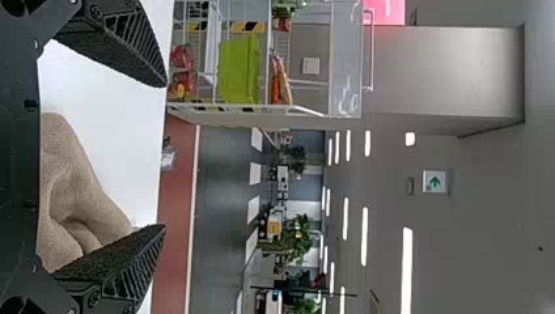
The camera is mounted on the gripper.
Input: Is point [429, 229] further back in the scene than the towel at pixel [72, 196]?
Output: yes
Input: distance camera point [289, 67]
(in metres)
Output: Roughly 2.16 metres.
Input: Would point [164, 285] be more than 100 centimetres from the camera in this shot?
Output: yes
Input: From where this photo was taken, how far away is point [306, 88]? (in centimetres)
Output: It's 211 centimetres away.
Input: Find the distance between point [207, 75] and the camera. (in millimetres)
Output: That's 1855 millimetres.
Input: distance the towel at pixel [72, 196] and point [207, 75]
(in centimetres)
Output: Close to 168 centimetres.
